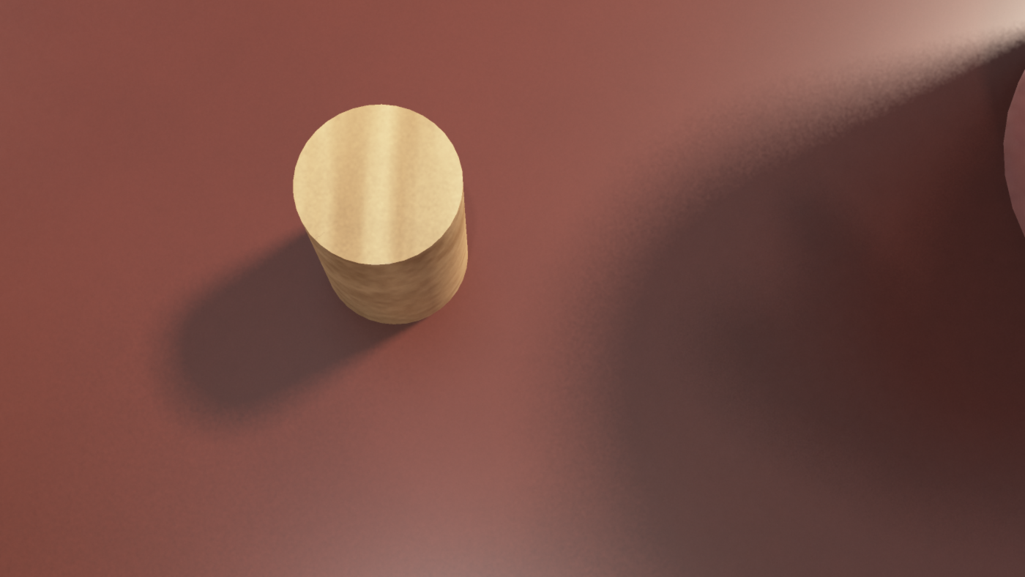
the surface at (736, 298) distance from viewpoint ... 23.8 centimetres
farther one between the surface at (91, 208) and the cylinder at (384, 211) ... the surface at (91, 208)
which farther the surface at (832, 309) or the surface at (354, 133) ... the surface at (832, 309)
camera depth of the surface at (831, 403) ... 23.3 centimetres
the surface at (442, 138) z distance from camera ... 20.3 centimetres
